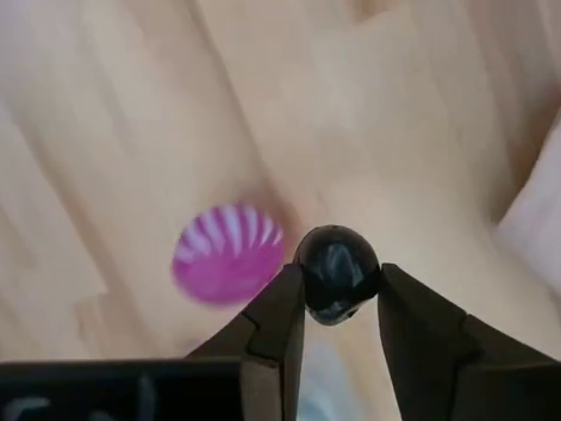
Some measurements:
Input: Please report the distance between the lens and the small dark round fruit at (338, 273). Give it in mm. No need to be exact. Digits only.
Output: 104
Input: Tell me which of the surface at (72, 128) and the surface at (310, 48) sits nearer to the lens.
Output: surface at (310, 48)
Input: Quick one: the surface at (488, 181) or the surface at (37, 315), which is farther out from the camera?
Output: surface at (37, 315)
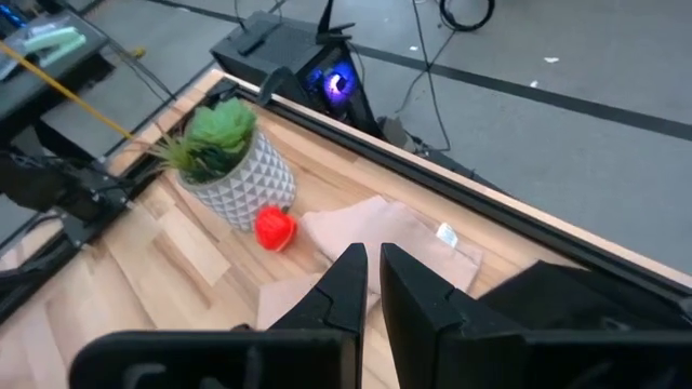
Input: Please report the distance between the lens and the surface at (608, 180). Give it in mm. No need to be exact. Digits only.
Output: 1256
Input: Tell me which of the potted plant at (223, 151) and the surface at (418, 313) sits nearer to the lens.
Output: surface at (418, 313)
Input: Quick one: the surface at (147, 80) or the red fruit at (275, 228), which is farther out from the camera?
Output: surface at (147, 80)
